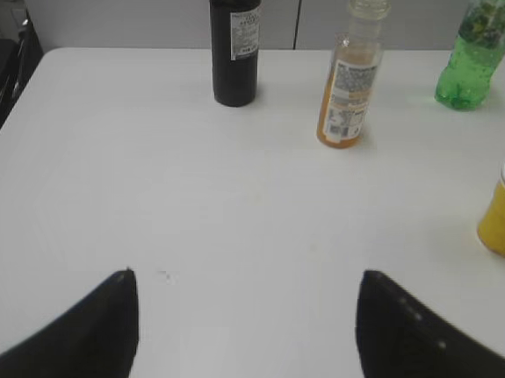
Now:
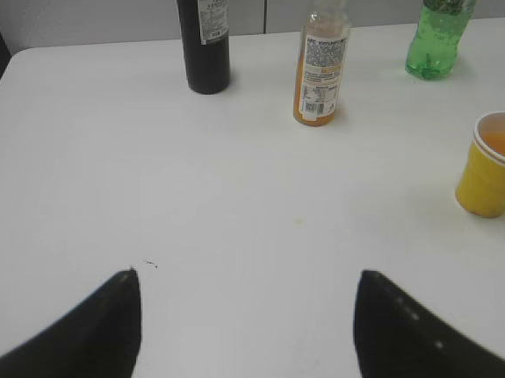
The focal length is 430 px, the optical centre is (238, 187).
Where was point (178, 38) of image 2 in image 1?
[208, 48]
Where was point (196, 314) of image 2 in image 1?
[202, 332]
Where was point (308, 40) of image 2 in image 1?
[339, 65]
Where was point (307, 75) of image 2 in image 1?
[334, 99]
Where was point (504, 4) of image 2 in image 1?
out of view
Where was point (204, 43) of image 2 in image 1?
[233, 59]
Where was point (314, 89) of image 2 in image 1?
[340, 113]
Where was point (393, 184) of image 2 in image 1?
[413, 216]
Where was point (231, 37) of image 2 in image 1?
[261, 51]
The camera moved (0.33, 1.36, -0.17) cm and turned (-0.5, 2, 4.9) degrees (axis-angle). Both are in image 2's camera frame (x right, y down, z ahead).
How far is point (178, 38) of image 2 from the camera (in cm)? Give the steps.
Same point in image 1: (208, 48)
Lens distortion: small
With the camera's turn undone = (208, 48) rotated by (0.5, -2, -4.9) degrees = (181, 47)
Disparity in y = 47 - 38 = 9 px, too small to triangulate
Depth: about 67.3 cm
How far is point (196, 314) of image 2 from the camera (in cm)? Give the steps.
Same point in image 1: (202, 332)
Lens distortion: small
With the camera's turn undone = (202, 332) rotated by (0.5, -2, -4.9) degrees = (199, 331)
Disparity in y = 331 - 314 = 17 px
Pixels from centre = 331 - 187 = 144 px
Depth = (focal length * move down - pixels from centre * move ahead) / disparity = (430 * 1.36 - 144 * (-0.17)) / 17 = (584.8 - (-24.48)) / 17 = 609.28 / 17 = 35.8 cm
